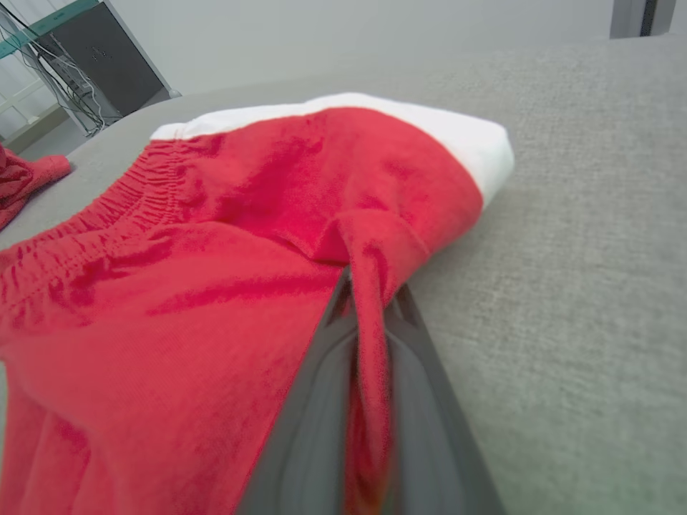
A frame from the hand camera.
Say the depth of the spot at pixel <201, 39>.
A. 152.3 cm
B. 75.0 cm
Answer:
B
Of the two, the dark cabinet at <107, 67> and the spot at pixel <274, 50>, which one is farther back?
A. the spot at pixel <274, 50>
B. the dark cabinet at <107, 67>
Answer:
B
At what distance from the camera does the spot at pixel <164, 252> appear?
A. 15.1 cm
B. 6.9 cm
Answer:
A
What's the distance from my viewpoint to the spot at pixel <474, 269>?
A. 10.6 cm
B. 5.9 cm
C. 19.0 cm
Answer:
A
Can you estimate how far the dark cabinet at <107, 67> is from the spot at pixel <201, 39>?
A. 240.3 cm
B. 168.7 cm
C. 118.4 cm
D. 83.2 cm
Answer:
C
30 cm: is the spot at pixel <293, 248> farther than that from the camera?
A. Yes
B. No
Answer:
B
